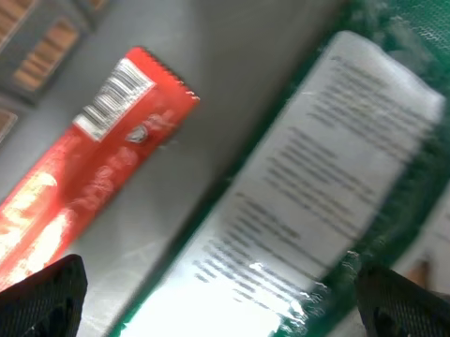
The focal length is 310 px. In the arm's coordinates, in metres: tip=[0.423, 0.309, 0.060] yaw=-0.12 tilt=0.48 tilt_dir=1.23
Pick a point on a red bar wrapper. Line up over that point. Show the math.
Red bar wrapper: at (75, 188)
Going straight down, the gripper lands at: (207, 255)
Gap right in the picture ≈ -0.051 m
Gap up in the picture ≈ 0.026 m
Picture right, in the arm's axes = (cos(yaw), sin(yaw)) = (cos(-0.12), sin(-0.12)) = (0.993, -0.120)
Picture up, in the arm's axes = (-sin(yaw), cos(yaw)) = (0.120, 0.993)
Move = gap right × picture right + gap up × picture up = -0.051 × (0.993, -0.120) + 0.026 × (0.120, 0.993) = (-0.048, 0.032) m
Target = tip + move = (0.423, 0.309) + (-0.048, 0.032) = (0.375, 0.341) m
Length of the move = √((-0.048)² + 0.032²) = 0.058 m
Lined up before moving (within 0.02 m)? 0.058 ≥ 0.02, so no
